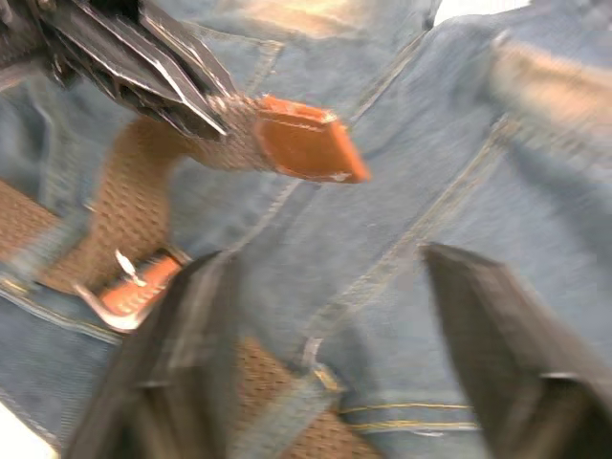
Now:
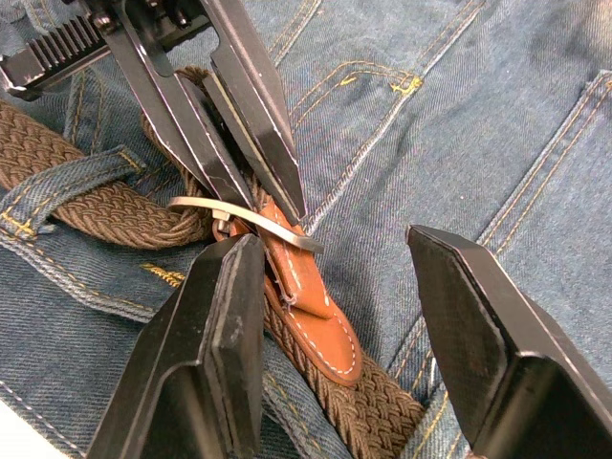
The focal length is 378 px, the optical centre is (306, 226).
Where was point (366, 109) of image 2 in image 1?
hidden
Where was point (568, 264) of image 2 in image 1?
hidden
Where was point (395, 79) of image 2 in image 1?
hidden
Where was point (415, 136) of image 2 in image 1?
hidden
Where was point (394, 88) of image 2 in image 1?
hidden
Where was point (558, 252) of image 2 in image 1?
hidden
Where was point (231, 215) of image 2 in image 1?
moved
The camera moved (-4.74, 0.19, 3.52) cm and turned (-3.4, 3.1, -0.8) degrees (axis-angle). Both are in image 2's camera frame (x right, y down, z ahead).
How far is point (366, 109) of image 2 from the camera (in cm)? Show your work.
Match in image 1: hidden, so can't triangulate
Depth by eye: about 19.1 cm
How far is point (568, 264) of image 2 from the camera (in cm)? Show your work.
Match in image 1: hidden, so can't triangulate
Depth by eye: about 15.7 cm
